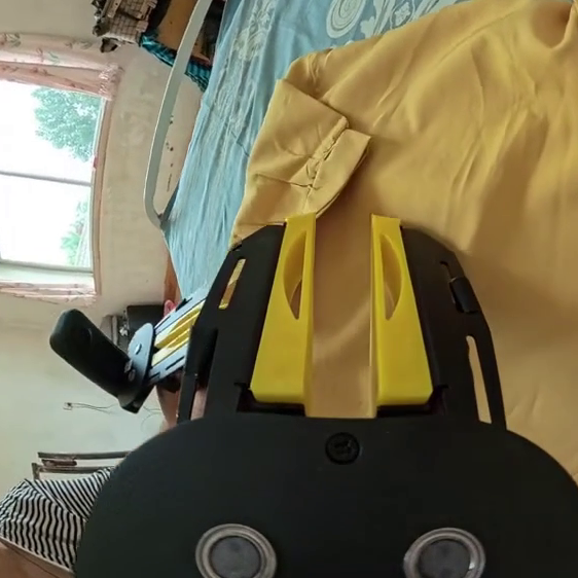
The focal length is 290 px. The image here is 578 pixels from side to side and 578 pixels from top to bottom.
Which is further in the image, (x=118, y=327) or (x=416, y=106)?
(x=118, y=327)

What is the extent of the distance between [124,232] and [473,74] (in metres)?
3.49

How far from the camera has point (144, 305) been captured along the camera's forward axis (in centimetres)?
376.7

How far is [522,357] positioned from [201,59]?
2.30 metres

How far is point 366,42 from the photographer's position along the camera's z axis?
15.7 cm

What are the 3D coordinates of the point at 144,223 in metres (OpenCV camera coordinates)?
(-1.630, -0.650, 3.004)

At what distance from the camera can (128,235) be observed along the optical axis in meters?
3.01

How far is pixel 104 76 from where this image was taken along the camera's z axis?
176.6 centimetres

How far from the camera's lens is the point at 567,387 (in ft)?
0.28

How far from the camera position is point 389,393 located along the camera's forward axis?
0.207ft

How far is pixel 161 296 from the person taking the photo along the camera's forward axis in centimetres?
386.5

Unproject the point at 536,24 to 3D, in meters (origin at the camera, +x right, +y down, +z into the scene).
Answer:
(0.098, -0.104, 0.053)

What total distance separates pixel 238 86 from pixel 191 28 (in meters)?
0.31

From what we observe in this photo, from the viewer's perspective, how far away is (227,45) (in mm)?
478

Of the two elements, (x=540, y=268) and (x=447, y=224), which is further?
(x=447, y=224)

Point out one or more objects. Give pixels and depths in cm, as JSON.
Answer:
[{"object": "shirt", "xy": [515, 156], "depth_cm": 9.3}]

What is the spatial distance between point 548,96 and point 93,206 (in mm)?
3407

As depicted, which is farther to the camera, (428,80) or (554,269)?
(428,80)
